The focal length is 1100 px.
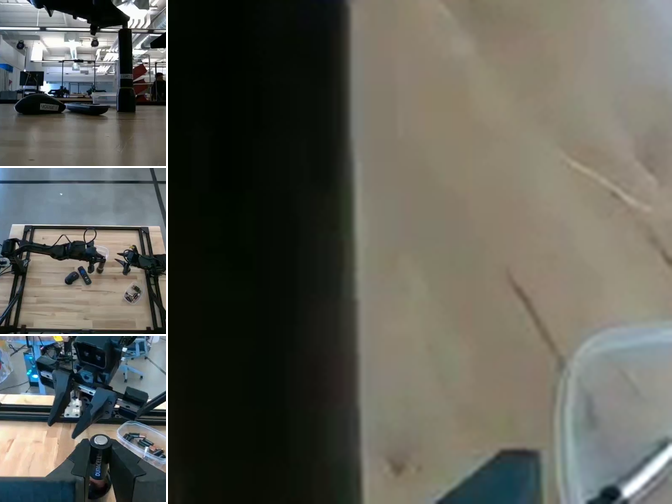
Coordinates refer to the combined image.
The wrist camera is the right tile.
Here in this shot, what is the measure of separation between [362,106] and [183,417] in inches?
14.46

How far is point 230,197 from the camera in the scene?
0.490ft

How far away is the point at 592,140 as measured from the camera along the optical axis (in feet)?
1.683

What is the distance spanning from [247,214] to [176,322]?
22 mm

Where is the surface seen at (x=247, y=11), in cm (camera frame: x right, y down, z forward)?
(-1.9, -2.8, 13.5)

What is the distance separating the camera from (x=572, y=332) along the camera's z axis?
0.403m

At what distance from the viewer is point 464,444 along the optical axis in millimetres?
357

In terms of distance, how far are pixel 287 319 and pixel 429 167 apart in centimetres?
33.0

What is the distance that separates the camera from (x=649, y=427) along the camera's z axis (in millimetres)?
363

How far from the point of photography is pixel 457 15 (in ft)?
2.007

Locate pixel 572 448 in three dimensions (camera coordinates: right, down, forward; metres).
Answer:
(0.049, 0.063, 0.350)

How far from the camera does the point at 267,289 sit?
159 millimetres

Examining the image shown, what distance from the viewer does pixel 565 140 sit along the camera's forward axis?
1.681ft
